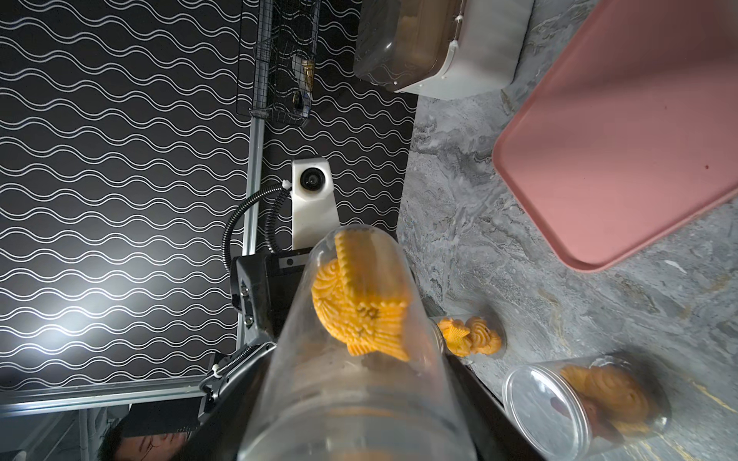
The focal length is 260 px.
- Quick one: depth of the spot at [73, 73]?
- The camera is 0.501 m from the spot at [73, 73].
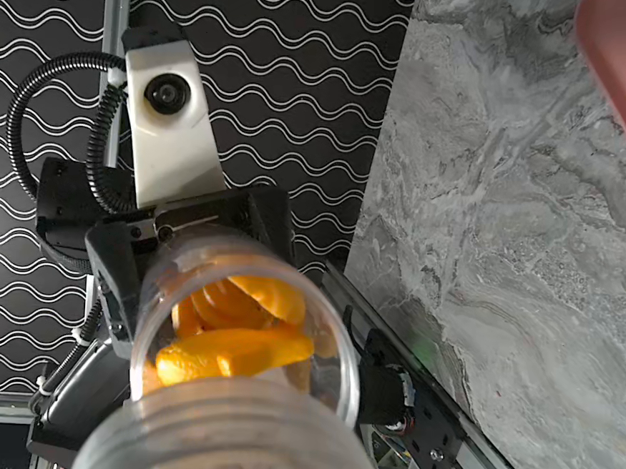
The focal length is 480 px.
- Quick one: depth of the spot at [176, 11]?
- The camera is 0.665 m from the spot at [176, 11].
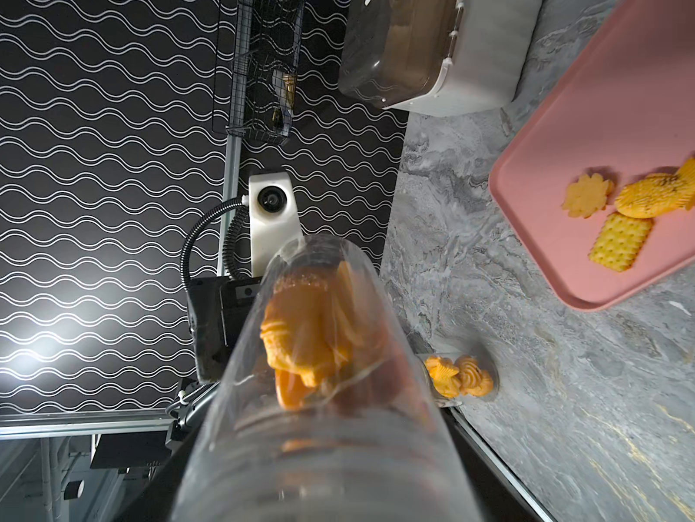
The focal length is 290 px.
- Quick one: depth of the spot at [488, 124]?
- The camera is 0.461 m from the spot at [488, 124].
